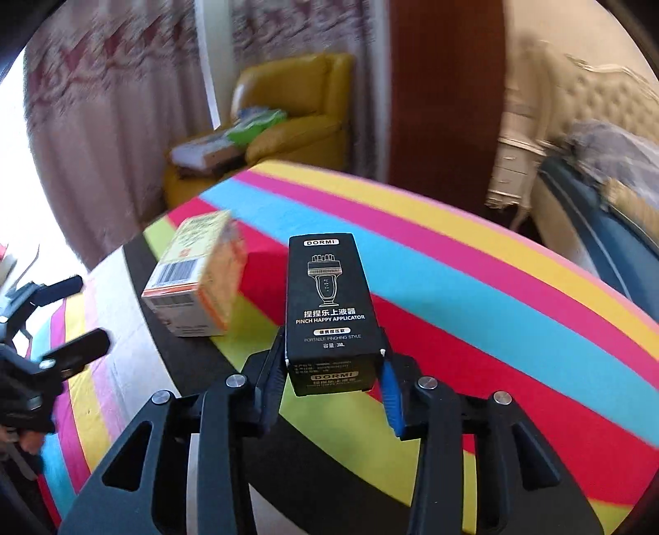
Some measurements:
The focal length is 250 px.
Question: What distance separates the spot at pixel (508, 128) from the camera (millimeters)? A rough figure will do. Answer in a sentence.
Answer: The z-distance from the camera to the spot at pixel (508, 128) is 1151 mm.

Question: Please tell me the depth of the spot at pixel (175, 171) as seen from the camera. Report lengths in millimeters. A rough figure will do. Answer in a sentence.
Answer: From the lens, the spot at pixel (175, 171) is about 1073 mm away.

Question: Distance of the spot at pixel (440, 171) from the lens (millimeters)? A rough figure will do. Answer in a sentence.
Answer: The picture puts the spot at pixel (440, 171) at a depth of 530 mm.

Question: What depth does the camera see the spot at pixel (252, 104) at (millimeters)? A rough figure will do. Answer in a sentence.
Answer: The spot at pixel (252, 104) sits 1325 mm from the camera.

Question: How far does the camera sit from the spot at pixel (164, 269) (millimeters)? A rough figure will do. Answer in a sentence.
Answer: The spot at pixel (164, 269) lies at roughly 141 mm from the camera.

